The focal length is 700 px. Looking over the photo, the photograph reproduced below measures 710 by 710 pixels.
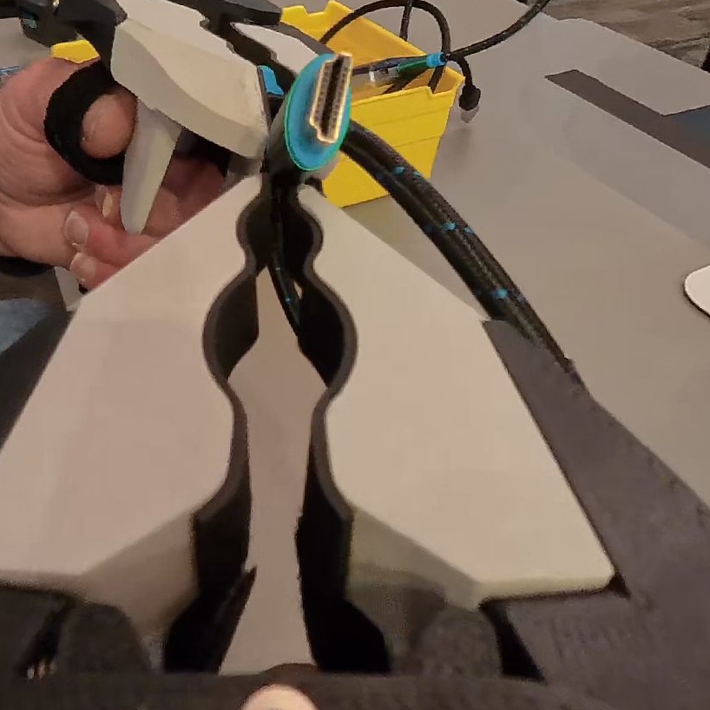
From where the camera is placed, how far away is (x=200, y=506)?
71 millimetres

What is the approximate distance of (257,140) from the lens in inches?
5.57

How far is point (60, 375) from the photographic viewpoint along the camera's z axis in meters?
0.083

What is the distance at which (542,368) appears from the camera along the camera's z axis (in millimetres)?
92

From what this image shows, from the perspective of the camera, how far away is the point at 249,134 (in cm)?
14.2

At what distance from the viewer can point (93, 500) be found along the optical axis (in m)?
0.070

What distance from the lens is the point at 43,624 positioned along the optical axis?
0.061 m
